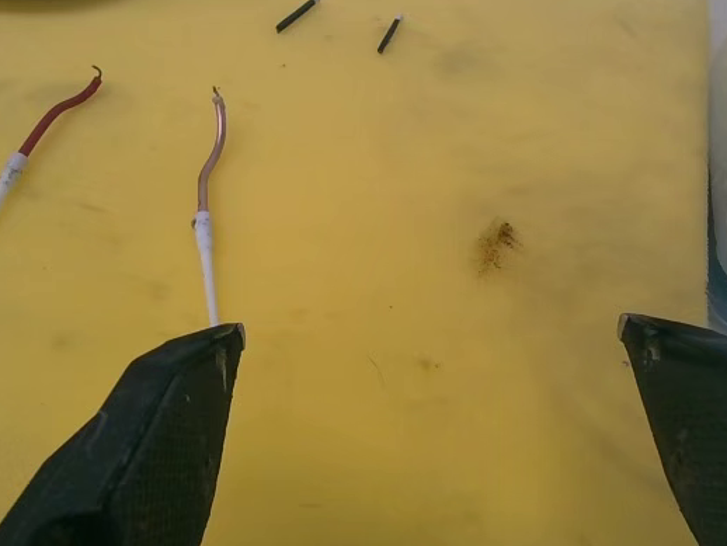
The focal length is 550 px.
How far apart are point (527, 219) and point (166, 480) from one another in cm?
15.5

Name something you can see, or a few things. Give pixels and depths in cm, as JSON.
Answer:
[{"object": "tan candle", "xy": [202, 188], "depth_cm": 18.5}]

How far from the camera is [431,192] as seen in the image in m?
0.197

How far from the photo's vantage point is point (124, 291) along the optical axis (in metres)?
0.156

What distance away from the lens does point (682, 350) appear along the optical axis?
82 mm

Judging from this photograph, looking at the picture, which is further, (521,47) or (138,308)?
(521,47)

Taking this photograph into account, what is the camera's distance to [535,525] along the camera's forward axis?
122 millimetres

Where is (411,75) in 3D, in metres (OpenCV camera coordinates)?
(0.022, -0.090, 0.250)

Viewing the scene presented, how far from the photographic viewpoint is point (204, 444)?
0.082m

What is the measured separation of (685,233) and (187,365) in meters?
0.186

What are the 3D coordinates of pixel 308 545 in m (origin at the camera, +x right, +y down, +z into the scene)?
(-0.011, 0.056, 0.113)

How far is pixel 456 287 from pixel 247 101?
4.66 inches

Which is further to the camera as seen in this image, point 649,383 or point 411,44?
point 411,44

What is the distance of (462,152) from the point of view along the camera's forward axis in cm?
21.5

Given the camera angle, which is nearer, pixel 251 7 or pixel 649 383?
pixel 649 383

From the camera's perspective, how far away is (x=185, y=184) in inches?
7.36

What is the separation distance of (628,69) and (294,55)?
171 millimetres

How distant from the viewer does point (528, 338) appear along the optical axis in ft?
0.517
